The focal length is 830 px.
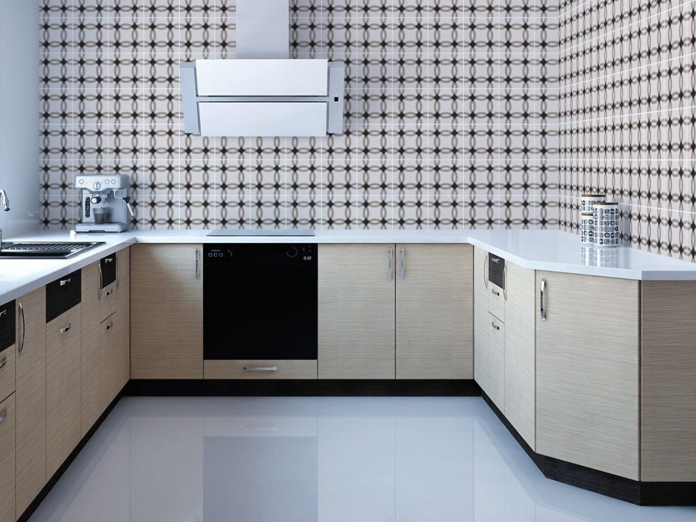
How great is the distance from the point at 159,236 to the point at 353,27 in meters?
1.61

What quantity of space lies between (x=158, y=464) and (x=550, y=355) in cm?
161

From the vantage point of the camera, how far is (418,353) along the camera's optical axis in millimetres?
4403

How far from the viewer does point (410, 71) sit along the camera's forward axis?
4.76 m

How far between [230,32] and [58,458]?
2.65m

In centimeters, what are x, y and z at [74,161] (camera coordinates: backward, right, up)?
(-474, -157, 57)

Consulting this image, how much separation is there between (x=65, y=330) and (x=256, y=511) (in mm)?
985

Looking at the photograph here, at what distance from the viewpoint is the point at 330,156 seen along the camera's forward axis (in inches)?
188

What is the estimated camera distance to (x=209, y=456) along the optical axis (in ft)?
11.3

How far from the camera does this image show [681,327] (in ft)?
9.51

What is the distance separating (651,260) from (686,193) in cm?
28

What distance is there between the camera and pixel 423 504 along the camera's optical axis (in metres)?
2.96

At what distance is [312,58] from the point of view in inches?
185

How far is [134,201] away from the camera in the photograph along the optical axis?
4758 millimetres

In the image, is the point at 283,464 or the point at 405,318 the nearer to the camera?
the point at 283,464

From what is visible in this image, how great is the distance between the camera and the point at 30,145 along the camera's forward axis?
14.9 feet

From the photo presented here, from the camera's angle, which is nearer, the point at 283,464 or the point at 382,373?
the point at 283,464

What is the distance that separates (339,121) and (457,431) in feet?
5.87

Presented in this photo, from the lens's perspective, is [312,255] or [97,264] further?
[312,255]

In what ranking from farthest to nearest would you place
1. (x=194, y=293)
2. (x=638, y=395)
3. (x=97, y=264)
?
(x=194, y=293) > (x=97, y=264) > (x=638, y=395)

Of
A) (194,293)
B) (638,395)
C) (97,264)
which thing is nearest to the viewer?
(638,395)

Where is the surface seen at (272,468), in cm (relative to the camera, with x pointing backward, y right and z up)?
(-329, -30, -82)

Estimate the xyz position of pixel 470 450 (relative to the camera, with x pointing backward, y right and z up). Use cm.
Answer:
(-355, 52, -81)
